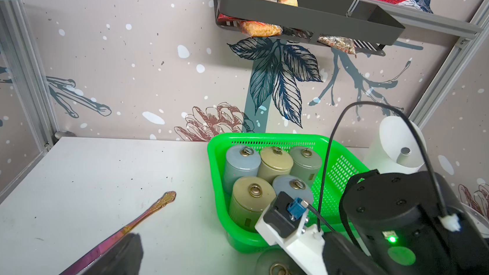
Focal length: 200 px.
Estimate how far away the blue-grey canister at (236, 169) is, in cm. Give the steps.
Real size ≈ 7.1 cm
Edges: (224, 168), (257, 172)
Size in the image = sqrt((257 - 224)^2 + (172 - 168)^2) = 33 px
Distance = focal length * real size / size in the image = 200 * 7.1 / 33 = 43.0 cm
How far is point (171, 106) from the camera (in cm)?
59.4
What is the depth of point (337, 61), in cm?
63.3
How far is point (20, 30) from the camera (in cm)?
42.5
